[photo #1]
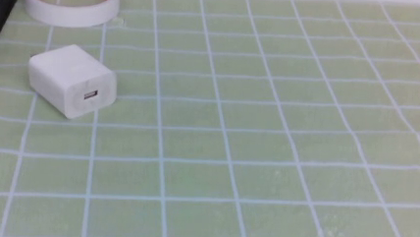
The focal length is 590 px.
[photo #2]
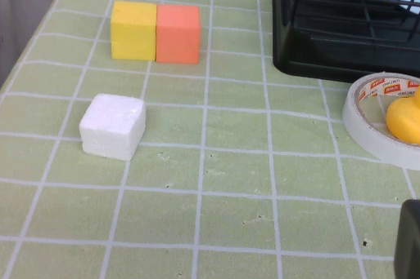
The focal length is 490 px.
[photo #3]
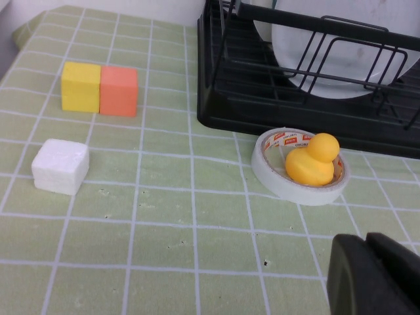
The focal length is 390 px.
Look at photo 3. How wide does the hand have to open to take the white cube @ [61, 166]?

4.5 cm.

